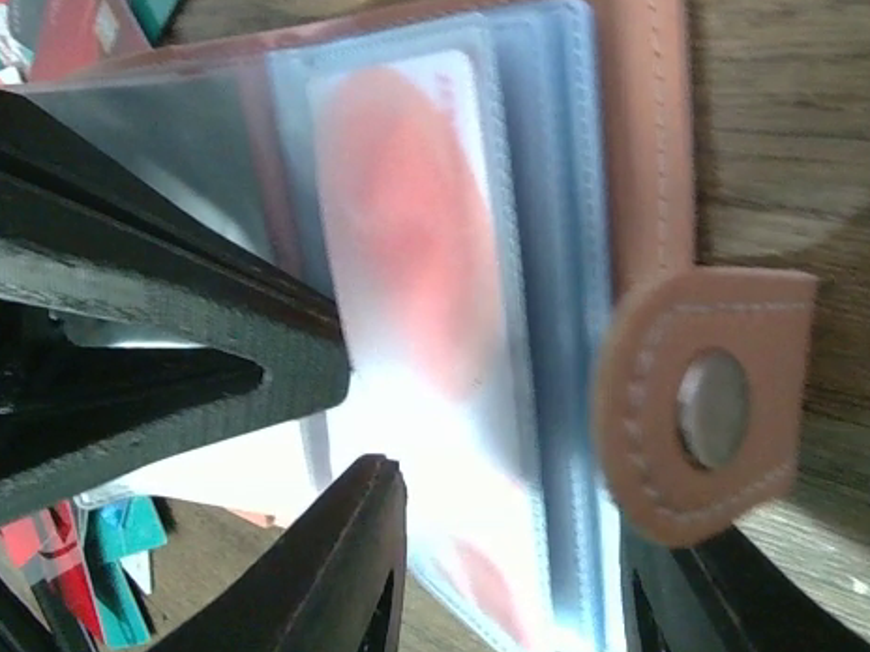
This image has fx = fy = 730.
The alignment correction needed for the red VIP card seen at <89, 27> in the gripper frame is 105 millimetres to the left and 42 millimetres up.
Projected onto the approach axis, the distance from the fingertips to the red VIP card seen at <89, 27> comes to 111 millimetres.
